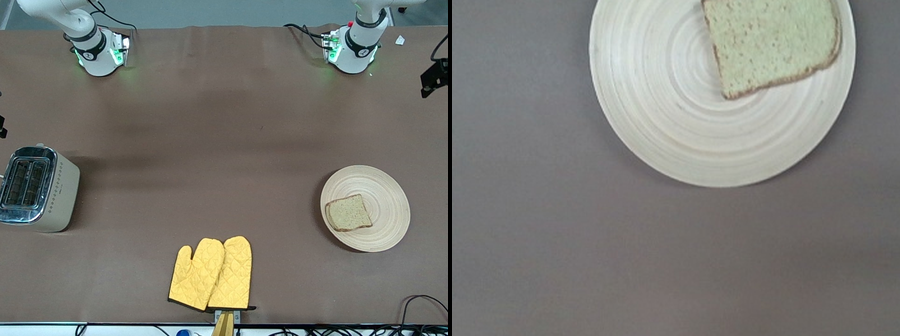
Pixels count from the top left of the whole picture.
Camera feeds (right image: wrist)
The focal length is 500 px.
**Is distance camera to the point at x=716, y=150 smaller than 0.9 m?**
yes

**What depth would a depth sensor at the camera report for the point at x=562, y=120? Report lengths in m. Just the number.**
0.643

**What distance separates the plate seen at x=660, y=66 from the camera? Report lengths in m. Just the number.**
0.611

